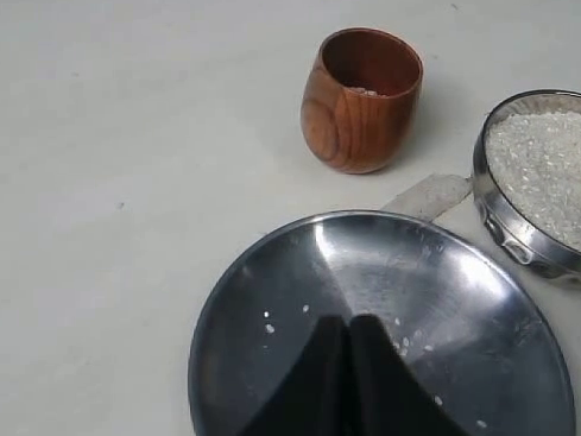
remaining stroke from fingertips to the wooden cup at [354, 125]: 247 millimeters
